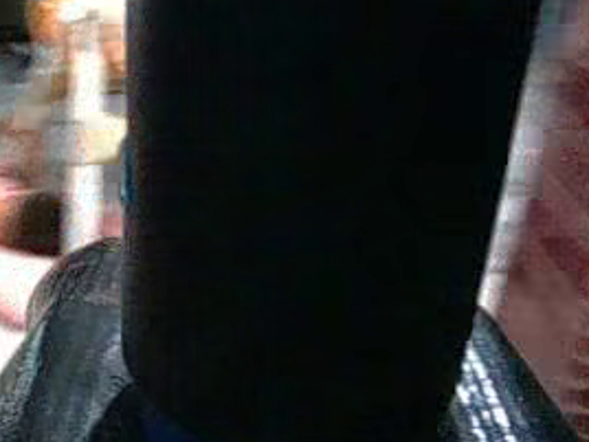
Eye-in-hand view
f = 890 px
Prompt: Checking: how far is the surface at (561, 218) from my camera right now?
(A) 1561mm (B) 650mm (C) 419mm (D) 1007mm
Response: (B) 650mm

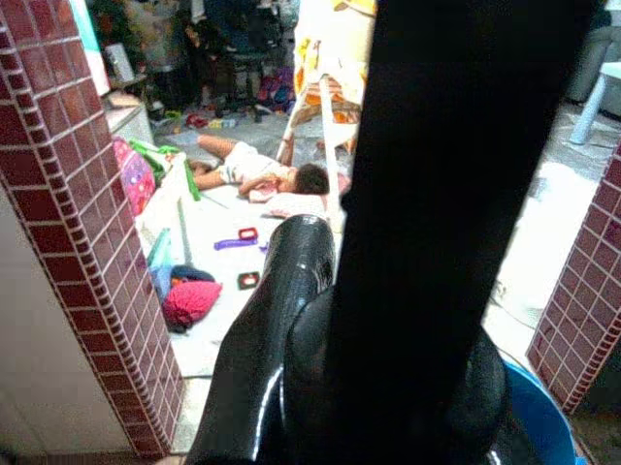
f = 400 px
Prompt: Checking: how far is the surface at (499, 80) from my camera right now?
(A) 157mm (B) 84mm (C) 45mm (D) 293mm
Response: (C) 45mm

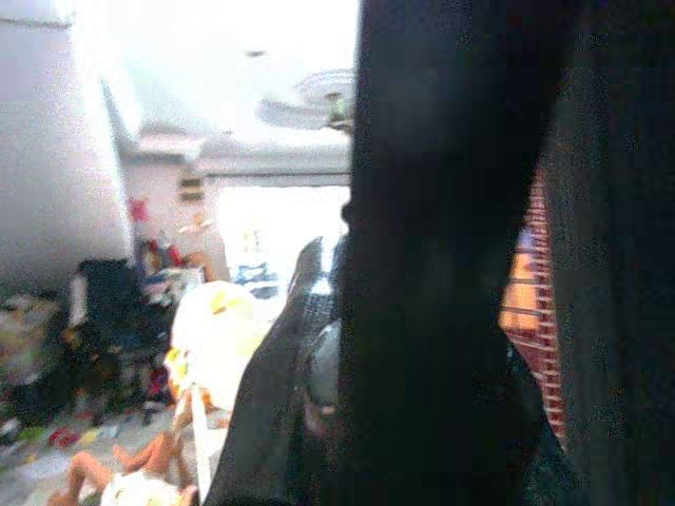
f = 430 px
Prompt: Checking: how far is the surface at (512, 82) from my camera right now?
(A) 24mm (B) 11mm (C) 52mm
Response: (C) 52mm

